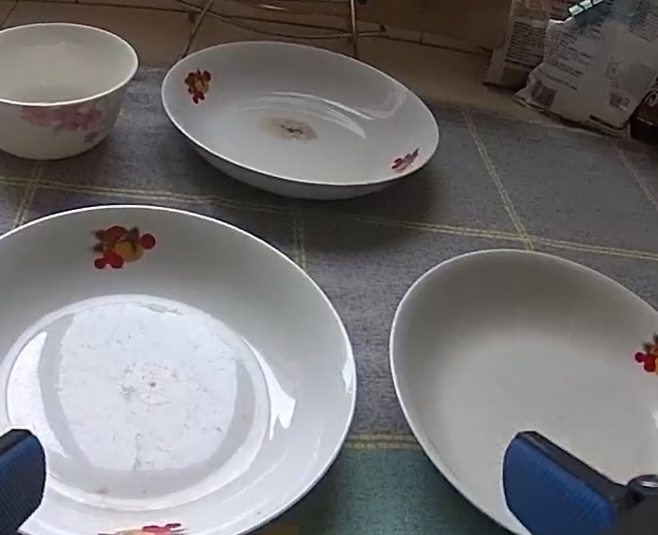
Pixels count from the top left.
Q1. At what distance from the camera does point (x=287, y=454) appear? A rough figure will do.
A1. The estimated depth of point (x=287, y=454) from the camera is 10 inches.

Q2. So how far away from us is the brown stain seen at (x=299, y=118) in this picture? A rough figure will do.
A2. As far as I can tell, the brown stain seen at (x=299, y=118) is 19 inches from the camera.

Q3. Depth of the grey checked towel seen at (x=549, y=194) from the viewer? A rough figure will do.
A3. Looking through the camera, the grey checked towel seen at (x=549, y=194) is about 19 inches away.

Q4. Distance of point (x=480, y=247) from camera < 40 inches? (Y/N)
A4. Y.

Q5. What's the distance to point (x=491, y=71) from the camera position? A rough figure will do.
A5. Seen from the camera, point (x=491, y=71) lies at a depth of 24 inches.

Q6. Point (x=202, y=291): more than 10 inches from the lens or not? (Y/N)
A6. Y.

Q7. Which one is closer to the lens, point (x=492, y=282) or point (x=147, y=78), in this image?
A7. Of the two, point (x=492, y=282) and point (x=147, y=78), the one nearest the camera is point (x=492, y=282).

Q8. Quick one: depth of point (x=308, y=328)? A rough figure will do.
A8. Seen from the camera, point (x=308, y=328) lies at a depth of 12 inches.

